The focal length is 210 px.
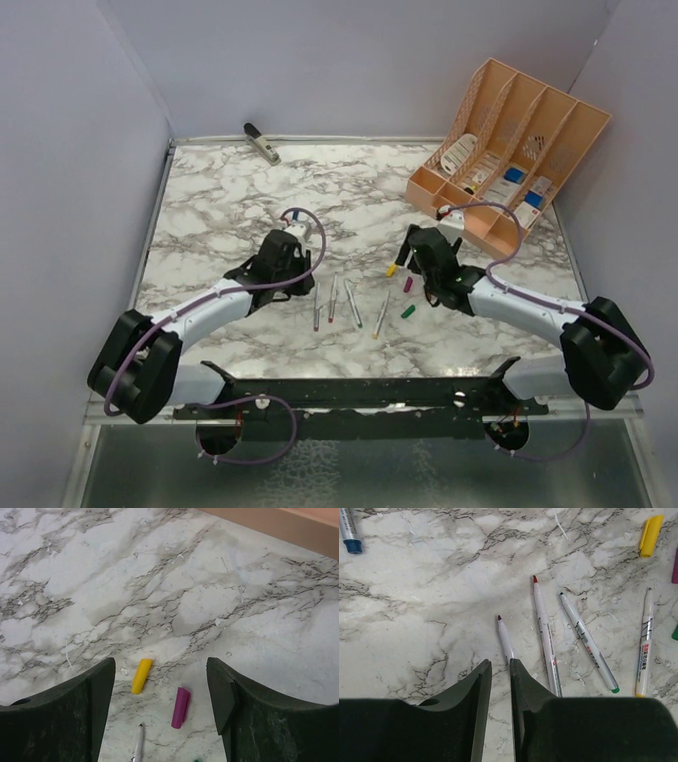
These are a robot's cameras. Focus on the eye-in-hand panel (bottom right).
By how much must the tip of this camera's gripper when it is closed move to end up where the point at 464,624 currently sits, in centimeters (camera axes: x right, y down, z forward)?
(-3.3, -3.0, 3.2)

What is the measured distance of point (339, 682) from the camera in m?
0.161

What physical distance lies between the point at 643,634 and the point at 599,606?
0.217ft

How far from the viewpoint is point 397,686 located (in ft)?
0.568

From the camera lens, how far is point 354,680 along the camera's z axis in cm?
16.4

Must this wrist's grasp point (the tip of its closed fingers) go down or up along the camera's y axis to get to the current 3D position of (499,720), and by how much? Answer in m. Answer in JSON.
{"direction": "down", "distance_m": 0.064}

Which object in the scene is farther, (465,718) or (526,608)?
(526,608)

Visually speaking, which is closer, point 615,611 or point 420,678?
point 420,678

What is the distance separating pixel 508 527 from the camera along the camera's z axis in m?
0.181

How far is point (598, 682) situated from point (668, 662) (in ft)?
0.347

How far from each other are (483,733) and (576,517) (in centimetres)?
20.3

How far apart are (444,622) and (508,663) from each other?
69 millimetres

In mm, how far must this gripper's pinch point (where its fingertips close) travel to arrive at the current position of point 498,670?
49

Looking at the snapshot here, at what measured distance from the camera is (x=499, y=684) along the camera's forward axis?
19.8 cm

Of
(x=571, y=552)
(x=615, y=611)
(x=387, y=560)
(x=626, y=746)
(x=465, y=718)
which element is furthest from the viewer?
(x=615, y=611)

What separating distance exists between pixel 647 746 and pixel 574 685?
20.3 centimetres

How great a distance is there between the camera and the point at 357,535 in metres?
0.146

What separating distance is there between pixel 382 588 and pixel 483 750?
0.172m

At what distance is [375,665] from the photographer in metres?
0.166

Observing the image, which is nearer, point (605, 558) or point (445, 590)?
point (445, 590)

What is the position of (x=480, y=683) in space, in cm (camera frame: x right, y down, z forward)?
(-1.4, 2.2, 9.9)

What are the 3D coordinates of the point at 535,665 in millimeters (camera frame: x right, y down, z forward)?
(25, 27, 206)

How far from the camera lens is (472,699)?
82 millimetres

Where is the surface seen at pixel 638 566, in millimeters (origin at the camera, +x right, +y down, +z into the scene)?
(140, -78, 225)

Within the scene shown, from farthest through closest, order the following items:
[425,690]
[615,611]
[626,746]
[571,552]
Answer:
1. [615,611]
2. [571,552]
3. [425,690]
4. [626,746]

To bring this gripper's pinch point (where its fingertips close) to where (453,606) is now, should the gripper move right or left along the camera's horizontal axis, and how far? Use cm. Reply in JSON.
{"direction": "left", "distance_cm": 4.1}

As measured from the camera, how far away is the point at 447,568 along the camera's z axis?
0.171 m
